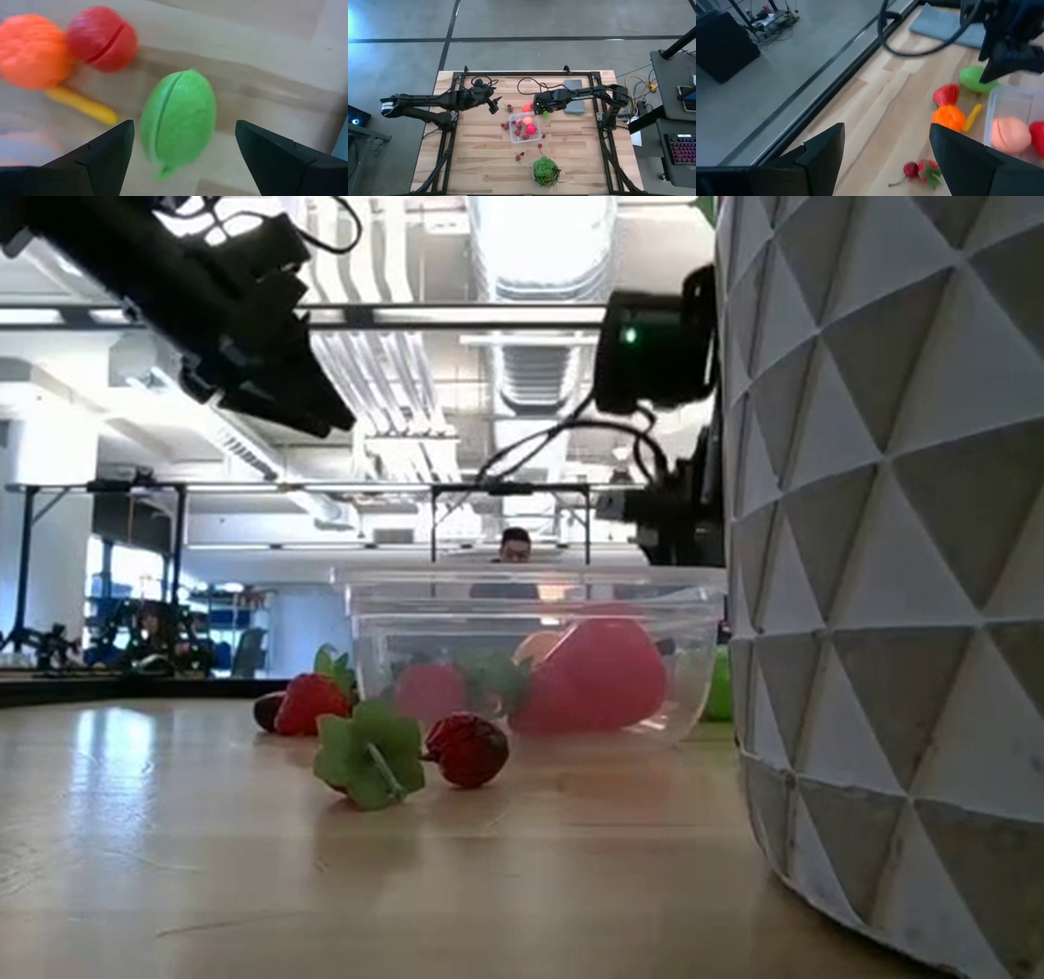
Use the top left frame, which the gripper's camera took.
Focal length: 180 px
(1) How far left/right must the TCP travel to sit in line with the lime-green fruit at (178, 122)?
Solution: 0.8 cm left
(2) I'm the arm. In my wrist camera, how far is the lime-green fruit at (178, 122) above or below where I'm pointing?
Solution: 0.4 cm up
